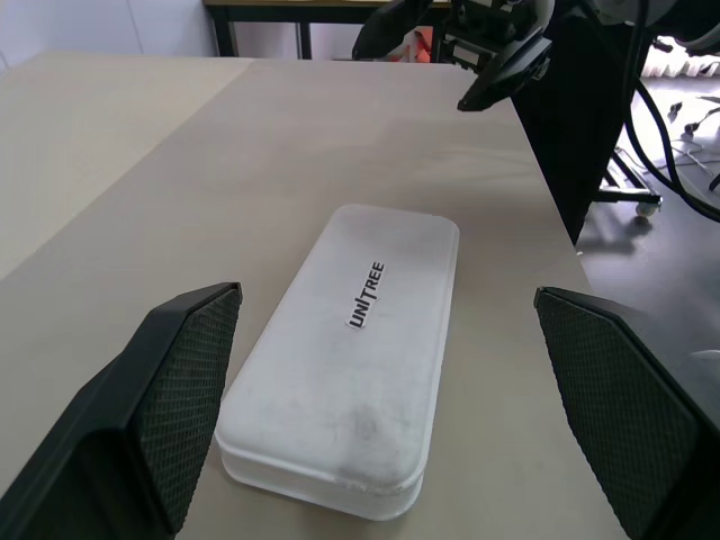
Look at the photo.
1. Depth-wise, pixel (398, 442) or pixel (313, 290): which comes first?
pixel (398, 442)
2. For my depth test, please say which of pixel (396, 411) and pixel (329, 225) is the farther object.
pixel (329, 225)
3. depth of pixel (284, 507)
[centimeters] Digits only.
18.5
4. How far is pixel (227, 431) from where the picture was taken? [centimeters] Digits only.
18.3
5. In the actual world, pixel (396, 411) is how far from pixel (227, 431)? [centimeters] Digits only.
7.1
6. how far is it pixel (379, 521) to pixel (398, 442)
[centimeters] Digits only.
3.4
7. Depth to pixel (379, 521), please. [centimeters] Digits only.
17.9
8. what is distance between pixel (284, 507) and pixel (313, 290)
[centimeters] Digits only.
11.0
